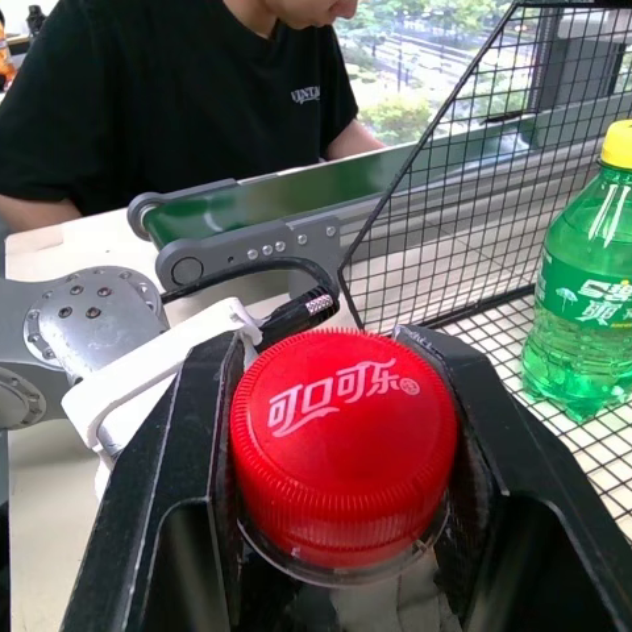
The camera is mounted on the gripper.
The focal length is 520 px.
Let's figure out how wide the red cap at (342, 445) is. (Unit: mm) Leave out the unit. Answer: 29
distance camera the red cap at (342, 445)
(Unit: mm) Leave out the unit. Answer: 66
